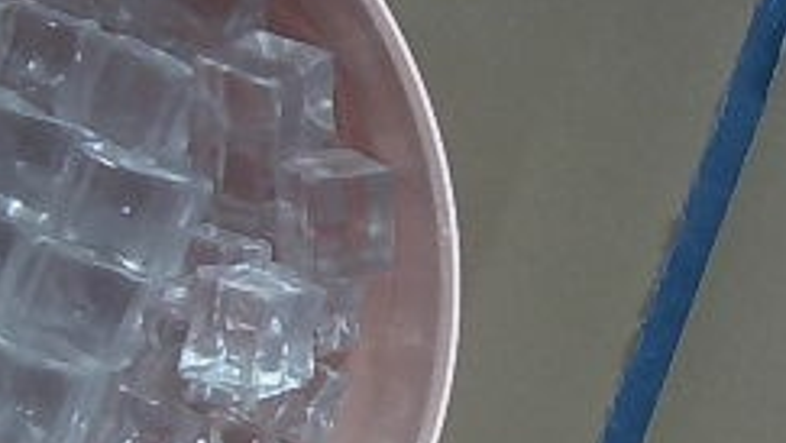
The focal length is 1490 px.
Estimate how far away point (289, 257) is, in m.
0.325
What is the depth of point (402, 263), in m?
0.311
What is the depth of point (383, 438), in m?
0.308
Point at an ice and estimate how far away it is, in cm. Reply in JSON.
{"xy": [250, 308], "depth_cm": 31.9}
